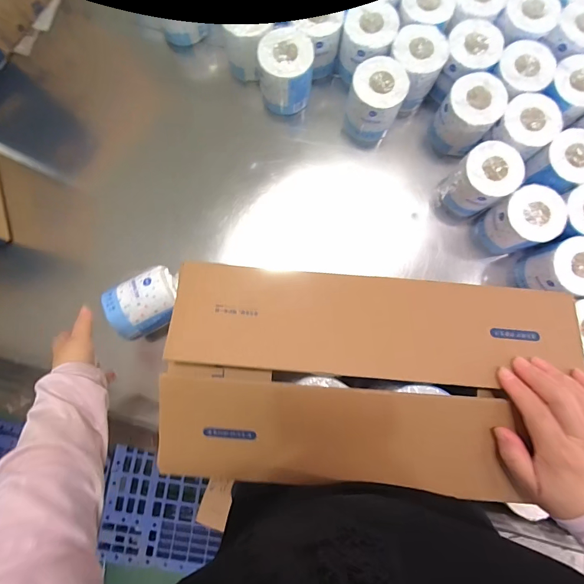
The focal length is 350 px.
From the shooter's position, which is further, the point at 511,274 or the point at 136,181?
the point at 136,181

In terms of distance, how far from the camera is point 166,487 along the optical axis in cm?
125.4

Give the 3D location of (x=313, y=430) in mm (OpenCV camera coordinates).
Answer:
(20, 129, 329)

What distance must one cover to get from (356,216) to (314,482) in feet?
1.79

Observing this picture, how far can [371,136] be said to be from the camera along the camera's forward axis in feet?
2.29

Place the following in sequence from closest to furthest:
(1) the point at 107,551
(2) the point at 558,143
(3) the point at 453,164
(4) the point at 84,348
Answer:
(4) the point at 84,348 < (2) the point at 558,143 < (3) the point at 453,164 < (1) the point at 107,551

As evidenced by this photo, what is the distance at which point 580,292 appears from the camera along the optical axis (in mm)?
593

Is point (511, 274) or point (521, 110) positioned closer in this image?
point (521, 110)

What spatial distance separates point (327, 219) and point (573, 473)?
57.7 centimetres

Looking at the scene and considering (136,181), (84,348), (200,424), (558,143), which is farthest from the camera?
(136,181)

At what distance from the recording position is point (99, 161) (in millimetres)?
852

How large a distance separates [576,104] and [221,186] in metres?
0.68

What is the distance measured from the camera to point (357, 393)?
326 mm

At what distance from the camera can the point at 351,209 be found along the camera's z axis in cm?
74.3

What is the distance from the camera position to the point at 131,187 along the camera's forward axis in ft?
2.58

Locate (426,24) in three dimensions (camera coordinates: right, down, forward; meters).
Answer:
(0.241, -0.478, 0.633)

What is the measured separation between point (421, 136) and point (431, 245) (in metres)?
0.23

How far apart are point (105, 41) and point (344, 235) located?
2.493ft

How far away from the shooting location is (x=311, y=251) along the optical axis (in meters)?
0.76

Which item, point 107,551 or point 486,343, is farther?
point 107,551

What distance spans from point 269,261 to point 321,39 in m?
0.42

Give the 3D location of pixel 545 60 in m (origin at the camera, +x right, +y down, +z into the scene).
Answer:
(0.449, -0.410, 0.627)

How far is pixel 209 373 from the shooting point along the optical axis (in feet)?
1.14
